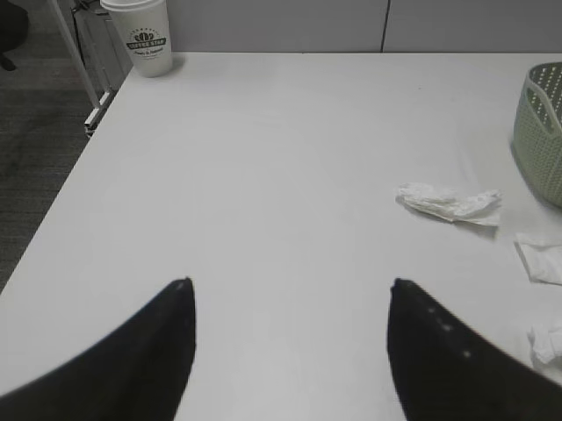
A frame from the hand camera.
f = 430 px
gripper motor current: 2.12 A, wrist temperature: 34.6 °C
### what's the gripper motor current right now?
it's 2.12 A

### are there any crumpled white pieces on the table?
yes, there are a few crumpled white pieces on the right side of the table.

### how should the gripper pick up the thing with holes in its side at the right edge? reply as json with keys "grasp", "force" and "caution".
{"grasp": "pinch the rim with one finger inside and one outside", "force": "gentle to moderate", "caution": "lift it slowly and keep it level in case there's something inside"}

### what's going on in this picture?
a gripper with two dark fingers is over a white table that has a printed cup at the back, a greenish-grey basket at the right edge and some crumpled white pieces near it.

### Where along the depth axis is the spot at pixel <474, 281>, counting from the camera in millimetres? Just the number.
387

